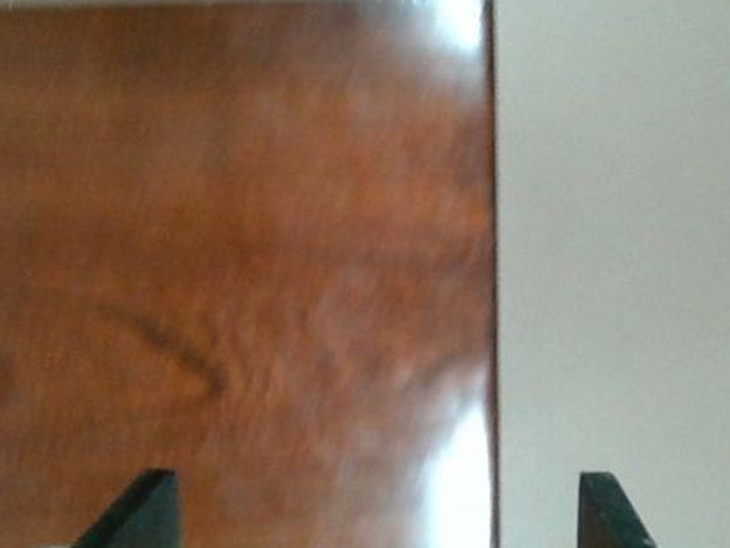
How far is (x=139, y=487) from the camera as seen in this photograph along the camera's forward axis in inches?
5.70

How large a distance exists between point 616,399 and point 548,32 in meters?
0.270

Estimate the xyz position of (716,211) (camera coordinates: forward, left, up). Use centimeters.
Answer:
(46.9, -25.4, 4.5)

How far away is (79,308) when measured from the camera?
290 mm

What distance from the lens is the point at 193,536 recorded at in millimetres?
297

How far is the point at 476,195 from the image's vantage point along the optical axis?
0.899 ft

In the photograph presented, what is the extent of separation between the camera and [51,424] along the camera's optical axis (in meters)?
0.296

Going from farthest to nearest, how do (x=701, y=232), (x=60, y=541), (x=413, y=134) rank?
(x=701, y=232) → (x=60, y=541) → (x=413, y=134)

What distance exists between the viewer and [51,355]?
293 mm

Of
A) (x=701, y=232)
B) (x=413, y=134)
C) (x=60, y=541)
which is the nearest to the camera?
(x=413, y=134)

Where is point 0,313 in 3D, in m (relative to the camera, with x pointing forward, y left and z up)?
(0.293, 0.150, -0.016)

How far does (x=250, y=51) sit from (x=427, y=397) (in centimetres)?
15.8

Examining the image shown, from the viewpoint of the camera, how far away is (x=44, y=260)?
289 millimetres

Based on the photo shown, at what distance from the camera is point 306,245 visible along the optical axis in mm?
281

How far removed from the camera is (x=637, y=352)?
484 mm

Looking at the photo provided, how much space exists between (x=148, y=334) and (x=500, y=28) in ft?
1.065

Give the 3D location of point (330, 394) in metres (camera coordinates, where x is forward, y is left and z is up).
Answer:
(0.286, 0.014, -0.050)

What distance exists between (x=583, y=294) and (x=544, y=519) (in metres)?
0.171

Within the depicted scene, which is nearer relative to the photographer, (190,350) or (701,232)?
(190,350)

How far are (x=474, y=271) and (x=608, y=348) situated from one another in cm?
25.3

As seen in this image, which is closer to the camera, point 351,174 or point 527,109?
point 351,174

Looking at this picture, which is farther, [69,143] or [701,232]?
[701,232]

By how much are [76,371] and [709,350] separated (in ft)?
1.364
